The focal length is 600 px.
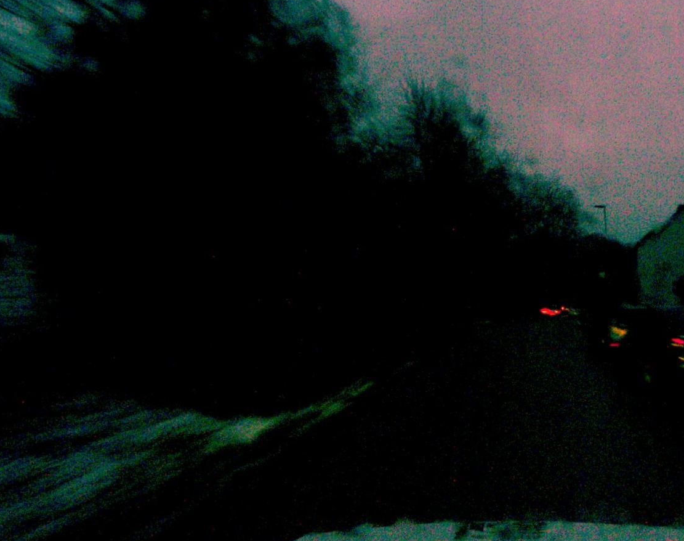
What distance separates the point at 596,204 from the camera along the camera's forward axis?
35389mm

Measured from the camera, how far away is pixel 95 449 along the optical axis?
5.90 metres

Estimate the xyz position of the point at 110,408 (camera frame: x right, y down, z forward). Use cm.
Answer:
(-246, 152, 739)

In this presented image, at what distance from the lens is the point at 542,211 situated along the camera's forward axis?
25.2 metres

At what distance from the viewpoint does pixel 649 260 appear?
37.0m

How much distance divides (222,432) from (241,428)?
34 cm

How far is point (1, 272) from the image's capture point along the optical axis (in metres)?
17.7

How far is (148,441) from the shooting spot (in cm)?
623

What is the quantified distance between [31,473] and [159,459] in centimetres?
90

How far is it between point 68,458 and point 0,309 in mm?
9557

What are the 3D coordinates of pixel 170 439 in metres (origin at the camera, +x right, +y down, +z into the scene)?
(-1.56, 1.58, 6.15)

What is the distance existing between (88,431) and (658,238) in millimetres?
38681

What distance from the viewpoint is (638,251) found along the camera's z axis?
123 ft

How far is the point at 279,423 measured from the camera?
732 centimetres

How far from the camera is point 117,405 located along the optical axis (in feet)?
24.6

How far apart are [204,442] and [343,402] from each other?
10.7ft

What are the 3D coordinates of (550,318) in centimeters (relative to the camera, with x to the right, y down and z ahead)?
(2284, 522, 6296)
